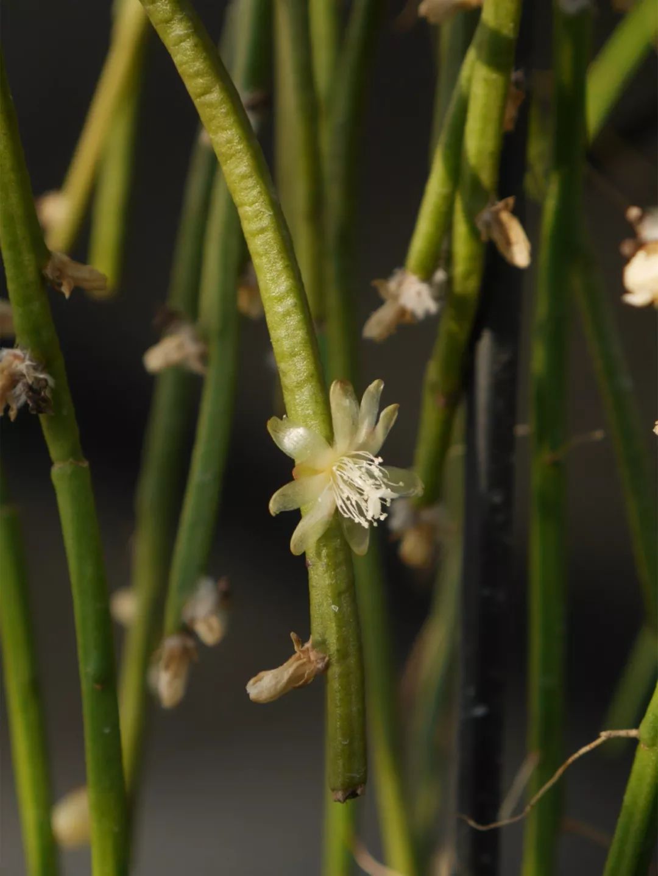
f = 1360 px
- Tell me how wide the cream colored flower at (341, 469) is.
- 0.6 in
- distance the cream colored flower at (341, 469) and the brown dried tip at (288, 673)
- 0.7 in
